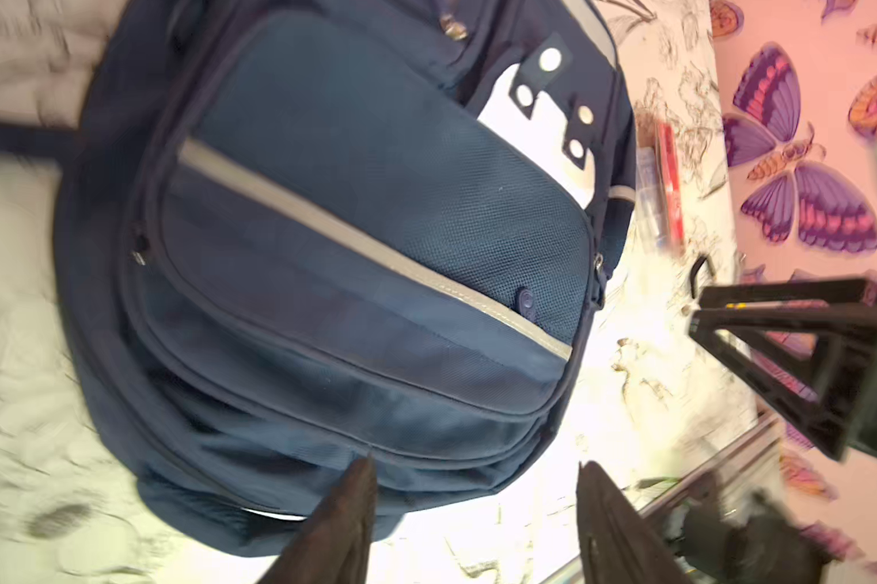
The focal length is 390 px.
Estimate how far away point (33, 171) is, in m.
0.20
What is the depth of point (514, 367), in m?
0.23
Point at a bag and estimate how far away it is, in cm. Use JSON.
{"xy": [344, 206], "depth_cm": 19.7}
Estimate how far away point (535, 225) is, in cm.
25.8
